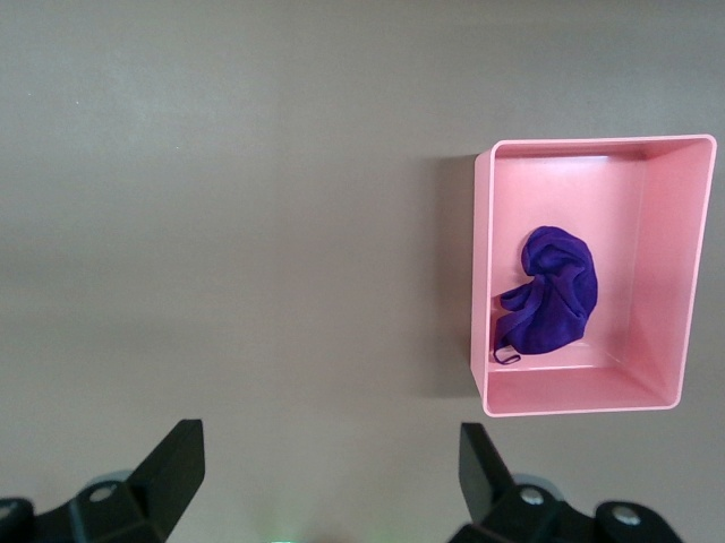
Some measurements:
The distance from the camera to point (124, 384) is 615 mm.
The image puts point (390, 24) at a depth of 520 mm.
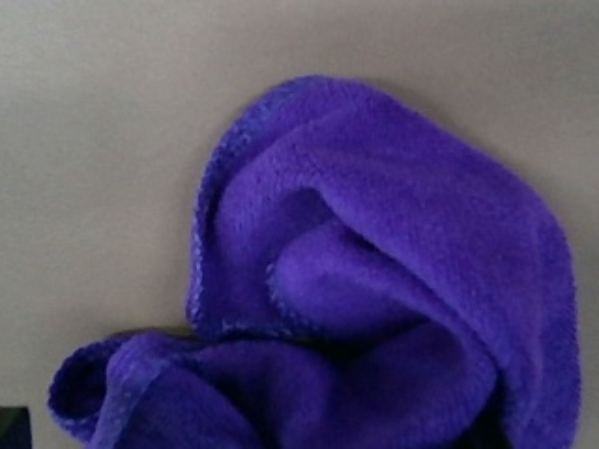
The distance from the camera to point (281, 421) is 158 mm.
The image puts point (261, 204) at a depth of 161 mm.
